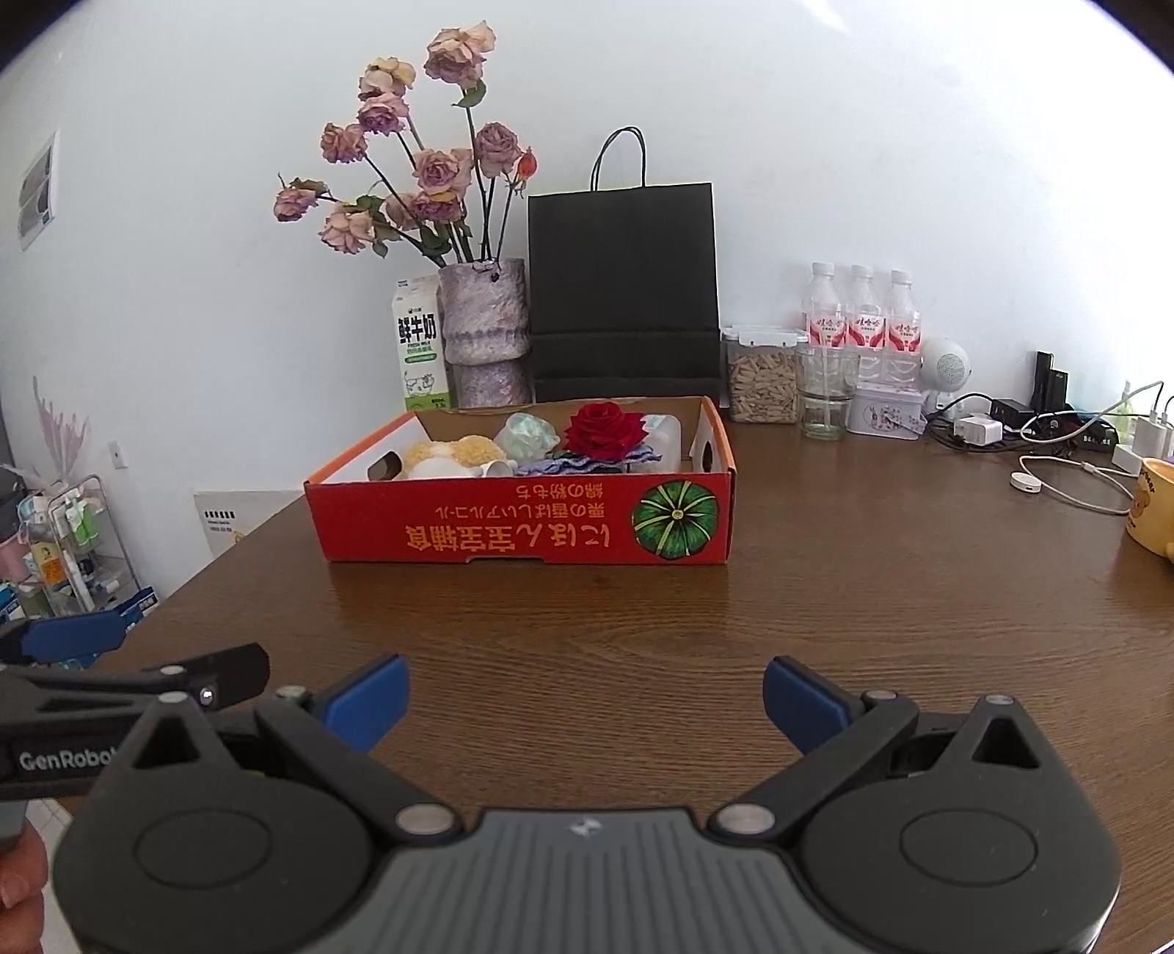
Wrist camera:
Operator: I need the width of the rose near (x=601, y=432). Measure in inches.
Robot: 2.2 in
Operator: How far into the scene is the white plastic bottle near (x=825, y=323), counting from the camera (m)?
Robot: 0.673 m
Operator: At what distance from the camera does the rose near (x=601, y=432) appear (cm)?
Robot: 39.1 cm
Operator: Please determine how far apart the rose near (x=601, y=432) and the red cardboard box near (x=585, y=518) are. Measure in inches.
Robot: 2.6 in
